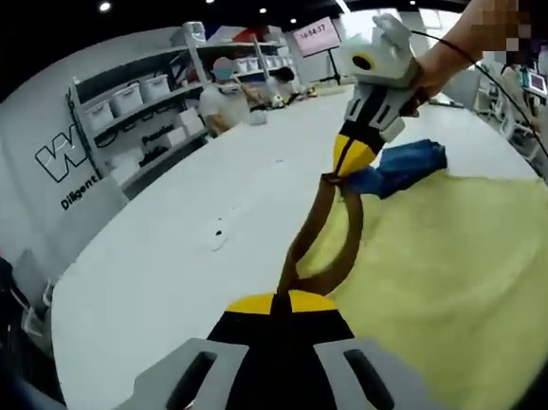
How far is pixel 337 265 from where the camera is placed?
0.572 feet

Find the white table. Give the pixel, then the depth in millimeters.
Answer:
[189, 251], 276 millimeters

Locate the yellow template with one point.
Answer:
(448, 269)

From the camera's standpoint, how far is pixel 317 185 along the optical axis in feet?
1.022

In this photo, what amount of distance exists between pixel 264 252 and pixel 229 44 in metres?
3.256

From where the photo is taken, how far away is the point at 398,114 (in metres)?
0.163

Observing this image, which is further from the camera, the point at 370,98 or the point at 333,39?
the point at 333,39

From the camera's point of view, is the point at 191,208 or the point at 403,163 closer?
the point at 403,163

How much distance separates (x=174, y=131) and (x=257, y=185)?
6.728 feet

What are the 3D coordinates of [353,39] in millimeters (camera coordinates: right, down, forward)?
(81, -172, 143)

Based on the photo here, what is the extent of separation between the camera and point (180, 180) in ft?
1.915

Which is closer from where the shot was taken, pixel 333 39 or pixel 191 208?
pixel 191 208

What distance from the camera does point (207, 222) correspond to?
1.066ft

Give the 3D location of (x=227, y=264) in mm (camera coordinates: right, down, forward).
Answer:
(-57, 72, 232)

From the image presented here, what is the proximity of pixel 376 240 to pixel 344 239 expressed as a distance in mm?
35

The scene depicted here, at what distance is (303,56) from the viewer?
6.133ft

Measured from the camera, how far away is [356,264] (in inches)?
6.78

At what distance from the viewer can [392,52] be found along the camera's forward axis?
12.3cm

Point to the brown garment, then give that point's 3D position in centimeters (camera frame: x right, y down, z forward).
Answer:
(322, 243), at (5.1, 4.1, 20.6)

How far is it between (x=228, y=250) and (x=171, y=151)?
6.153ft
